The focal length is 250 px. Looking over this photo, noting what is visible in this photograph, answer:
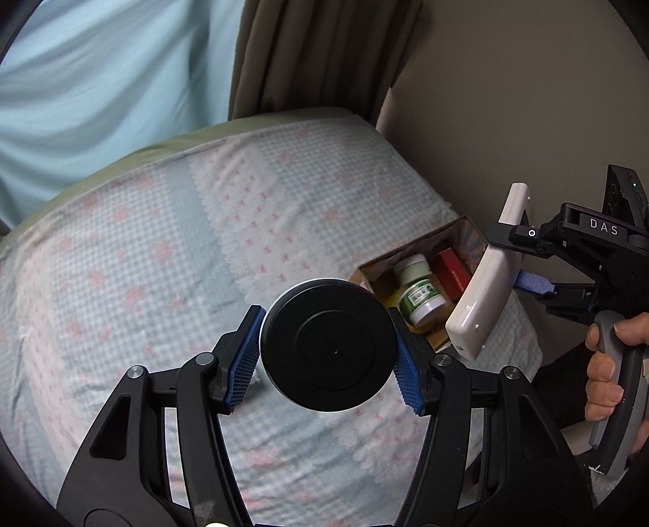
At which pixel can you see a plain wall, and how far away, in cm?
(506, 101), 48.0 cm

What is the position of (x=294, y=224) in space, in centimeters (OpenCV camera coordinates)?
(-6.1, -4.8, 49.8)

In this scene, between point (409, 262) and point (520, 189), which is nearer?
point (520, 189)

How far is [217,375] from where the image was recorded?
0.066 meters

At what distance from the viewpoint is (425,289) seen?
38.1 cm

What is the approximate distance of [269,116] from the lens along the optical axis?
2.219ft

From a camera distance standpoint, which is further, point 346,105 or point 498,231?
point 346,105

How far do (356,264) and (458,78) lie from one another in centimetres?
67.2

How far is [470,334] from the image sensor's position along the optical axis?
133 mm

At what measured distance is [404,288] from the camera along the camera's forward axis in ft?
1.411

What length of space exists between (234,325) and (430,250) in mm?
427

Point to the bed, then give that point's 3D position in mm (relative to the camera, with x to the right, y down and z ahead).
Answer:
(162, 251), at (-309, 7, 402)

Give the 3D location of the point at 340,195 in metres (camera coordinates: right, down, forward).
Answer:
(0.034, -0.120, 0.562)

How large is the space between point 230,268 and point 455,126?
0.777m

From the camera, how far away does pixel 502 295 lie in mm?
151

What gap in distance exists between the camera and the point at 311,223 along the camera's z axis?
0.508 meters

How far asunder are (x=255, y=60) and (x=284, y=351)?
2.424ft

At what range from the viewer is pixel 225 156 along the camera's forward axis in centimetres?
54.5

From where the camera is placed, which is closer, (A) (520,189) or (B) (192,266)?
(A) (520,189)
